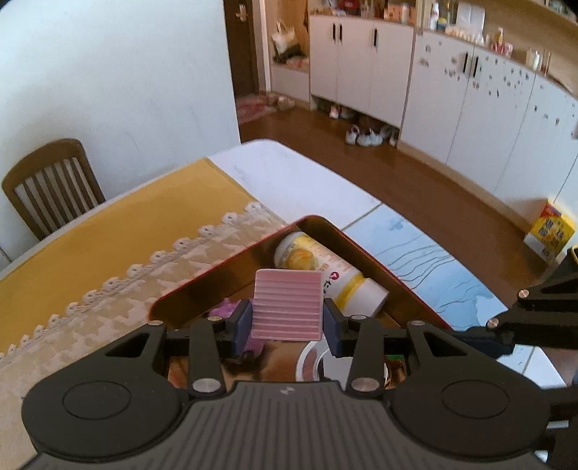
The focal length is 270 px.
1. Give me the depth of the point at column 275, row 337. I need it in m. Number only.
0.142
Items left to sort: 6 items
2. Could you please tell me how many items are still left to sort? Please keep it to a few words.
6 items
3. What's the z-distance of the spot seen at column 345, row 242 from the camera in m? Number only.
0.234
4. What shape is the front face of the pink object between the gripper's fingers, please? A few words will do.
Roughly square
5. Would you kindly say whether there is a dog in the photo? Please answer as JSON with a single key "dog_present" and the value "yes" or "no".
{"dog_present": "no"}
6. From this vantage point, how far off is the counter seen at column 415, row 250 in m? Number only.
0.302
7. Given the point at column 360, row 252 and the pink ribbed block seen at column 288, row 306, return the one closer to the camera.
pink ribbed block seen at column 288, row 306
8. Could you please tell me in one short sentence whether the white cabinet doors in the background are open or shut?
The white cabinet doors are shut.
